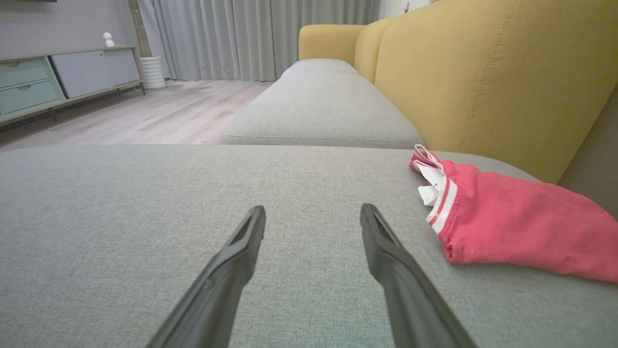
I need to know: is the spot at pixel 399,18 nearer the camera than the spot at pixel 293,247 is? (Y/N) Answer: N
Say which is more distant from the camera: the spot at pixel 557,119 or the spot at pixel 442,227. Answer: spot at pixel 557,119
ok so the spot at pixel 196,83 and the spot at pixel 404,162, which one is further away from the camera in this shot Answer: spot at pixel 196,83
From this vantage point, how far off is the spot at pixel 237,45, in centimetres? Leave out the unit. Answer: 330.1
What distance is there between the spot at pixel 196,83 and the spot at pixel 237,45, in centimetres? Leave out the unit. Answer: 79.1
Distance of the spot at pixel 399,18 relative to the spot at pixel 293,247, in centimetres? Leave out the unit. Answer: 139.7
